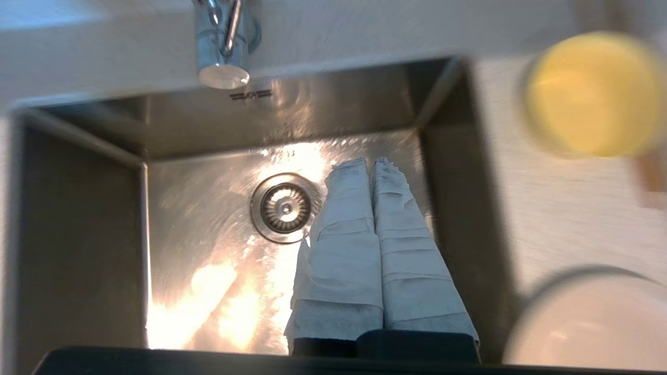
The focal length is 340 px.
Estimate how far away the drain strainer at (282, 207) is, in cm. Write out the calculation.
Physical size ≈ 11.5 cm
Edges: (264, 237), (301, 176)
Size in pixels = √((301 - 264)² + (237 - 176)²) = 71 px
Distance = focal length · physical size / size in pixels = 340 · 11.5 / 71 = 55.1 cm
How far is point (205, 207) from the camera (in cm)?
54.9
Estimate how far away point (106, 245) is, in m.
0.449
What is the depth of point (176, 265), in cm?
54.0
